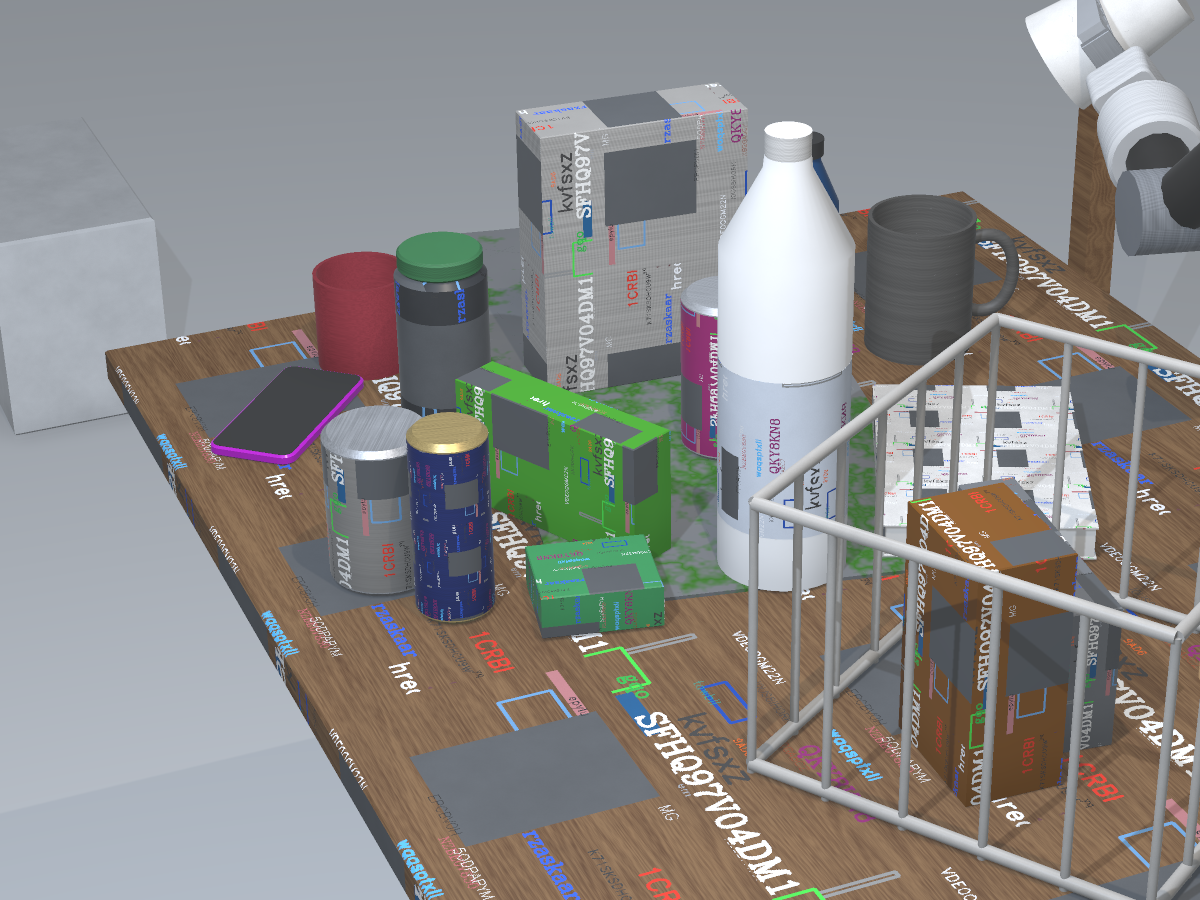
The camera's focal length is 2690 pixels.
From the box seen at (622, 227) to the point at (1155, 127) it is 0.40m.
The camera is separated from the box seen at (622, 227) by 2.00m.
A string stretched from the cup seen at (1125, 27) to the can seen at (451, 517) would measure 0.71m.
